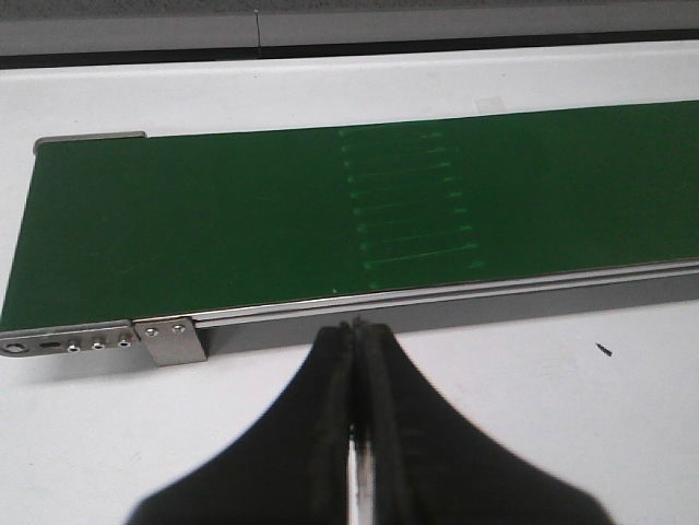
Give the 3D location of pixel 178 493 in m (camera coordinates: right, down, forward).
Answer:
(-0.020, 0.029, 0.062)

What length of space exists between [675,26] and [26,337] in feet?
2.311

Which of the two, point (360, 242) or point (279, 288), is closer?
point (279, 288)

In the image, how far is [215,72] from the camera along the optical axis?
54.3 cm

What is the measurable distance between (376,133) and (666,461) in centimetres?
30.4

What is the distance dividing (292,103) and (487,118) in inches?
7.68

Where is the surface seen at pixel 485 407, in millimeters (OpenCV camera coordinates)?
(94, 118, 376)

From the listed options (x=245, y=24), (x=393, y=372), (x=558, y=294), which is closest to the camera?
(x=393, y=372)

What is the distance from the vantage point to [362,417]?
4.01 inches

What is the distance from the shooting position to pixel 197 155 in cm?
39.3

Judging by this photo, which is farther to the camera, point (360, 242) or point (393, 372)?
point (360, 242)

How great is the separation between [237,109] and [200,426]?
294mm

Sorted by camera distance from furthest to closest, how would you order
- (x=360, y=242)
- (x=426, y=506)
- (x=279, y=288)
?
(x=360, y=242) > (x=279, y=288) > (x=426, y=506)

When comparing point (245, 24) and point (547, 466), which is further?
point (245, 24)

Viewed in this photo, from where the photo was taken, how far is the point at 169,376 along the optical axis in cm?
37.4

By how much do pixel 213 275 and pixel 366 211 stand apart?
0.368 ft

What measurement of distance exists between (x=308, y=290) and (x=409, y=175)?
119 millimetres

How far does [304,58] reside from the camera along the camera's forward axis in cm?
56.3

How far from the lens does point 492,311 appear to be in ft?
1.369

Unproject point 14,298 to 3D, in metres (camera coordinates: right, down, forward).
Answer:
(-0.202, 0.036, 0.324)

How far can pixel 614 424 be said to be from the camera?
1.224 ft

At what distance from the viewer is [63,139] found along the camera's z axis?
39.2 cm

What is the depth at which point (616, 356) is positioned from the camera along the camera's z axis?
402 millimetres
